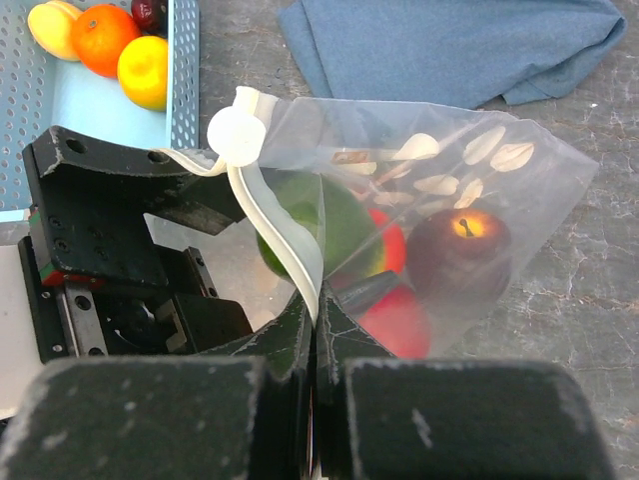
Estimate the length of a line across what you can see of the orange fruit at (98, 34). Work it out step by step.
True span ≈ 6.1 cm
Edges: (76, 21), (122, 49)
Span in pixels = √((122 − 76)² + (49 − 21)²) = 54 px
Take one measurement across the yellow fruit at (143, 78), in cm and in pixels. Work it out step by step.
True span ≈ 7.2 cm
Edges: (143, 36), (143, 107)
Span in pixels = 107 − 36 = 71 px
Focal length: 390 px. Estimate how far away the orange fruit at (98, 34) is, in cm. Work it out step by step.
Distance = focal length × true span ÷ span in pixels = 390 × 6.1 ÷ 54 = 44.1 cm
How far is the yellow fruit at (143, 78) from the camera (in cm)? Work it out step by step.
Distance = focal length × true span ÷ span in pixels = 390 × 7.2 ÷ 71 = 39.5 cm
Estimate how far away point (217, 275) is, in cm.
40.8
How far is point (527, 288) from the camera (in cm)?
36.6
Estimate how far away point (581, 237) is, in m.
0.368
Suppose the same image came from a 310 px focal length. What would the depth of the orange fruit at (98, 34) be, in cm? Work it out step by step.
Distance = focal length × true span ÷ span in pixels = 310 × 6.1 ÷ 54 = 35.0 cm
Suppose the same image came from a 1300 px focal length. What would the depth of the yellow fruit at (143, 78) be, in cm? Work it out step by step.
Distance = focal length × true span ÷ span in pixels = 1300 × 7.2 ÷ 71 = 131.8 cm
